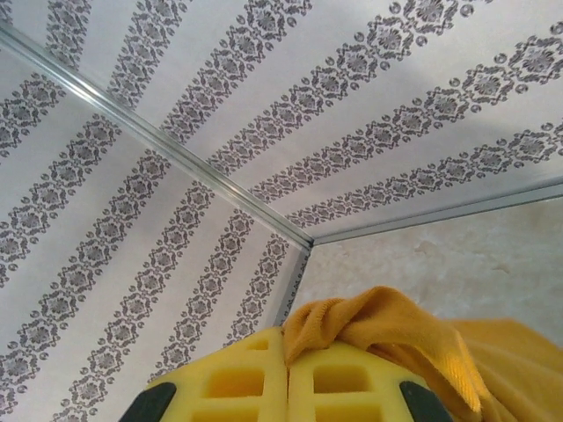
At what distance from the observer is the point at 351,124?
611 millimetres

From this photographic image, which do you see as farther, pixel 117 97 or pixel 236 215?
pixel 236 215

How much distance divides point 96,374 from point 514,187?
86.4cm

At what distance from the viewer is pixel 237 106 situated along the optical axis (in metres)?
0.678

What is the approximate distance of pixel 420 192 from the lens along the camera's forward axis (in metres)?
0.695

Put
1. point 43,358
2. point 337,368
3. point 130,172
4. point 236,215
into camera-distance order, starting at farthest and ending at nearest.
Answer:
point 236,215
point 130,172
point 43,358
point 337,368

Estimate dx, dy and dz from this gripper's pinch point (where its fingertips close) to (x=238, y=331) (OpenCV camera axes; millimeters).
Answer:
(-111, 263, 794)

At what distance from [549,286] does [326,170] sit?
0.434 metres

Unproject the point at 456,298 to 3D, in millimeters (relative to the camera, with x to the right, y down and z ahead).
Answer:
(282, 135, 555)

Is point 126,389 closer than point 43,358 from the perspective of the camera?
No

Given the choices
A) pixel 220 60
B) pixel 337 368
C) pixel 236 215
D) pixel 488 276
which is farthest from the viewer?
pixel 236 215

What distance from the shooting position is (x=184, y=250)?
2.782 ft

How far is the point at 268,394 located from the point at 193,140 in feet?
2.687

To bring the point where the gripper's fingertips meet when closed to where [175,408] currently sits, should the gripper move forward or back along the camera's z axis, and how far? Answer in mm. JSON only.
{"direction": "back", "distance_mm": 37}

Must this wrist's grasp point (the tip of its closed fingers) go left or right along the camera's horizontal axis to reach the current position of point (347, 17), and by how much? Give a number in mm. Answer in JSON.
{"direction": "right", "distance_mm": 87}

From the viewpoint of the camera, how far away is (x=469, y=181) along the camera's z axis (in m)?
0.620

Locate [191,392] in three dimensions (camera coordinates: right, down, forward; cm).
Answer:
(-1.6, 3.1, 6.1)

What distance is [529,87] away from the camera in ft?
1.462

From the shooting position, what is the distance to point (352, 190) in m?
0.770

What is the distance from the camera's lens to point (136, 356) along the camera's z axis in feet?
2.437

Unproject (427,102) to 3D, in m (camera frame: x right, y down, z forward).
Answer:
(0.219, -0.170, 0.519)

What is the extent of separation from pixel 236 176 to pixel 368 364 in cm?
85.0

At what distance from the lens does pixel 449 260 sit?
60.5 cm

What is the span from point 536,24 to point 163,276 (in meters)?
0.790

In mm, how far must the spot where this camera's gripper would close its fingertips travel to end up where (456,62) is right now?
488

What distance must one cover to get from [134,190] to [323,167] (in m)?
0.440
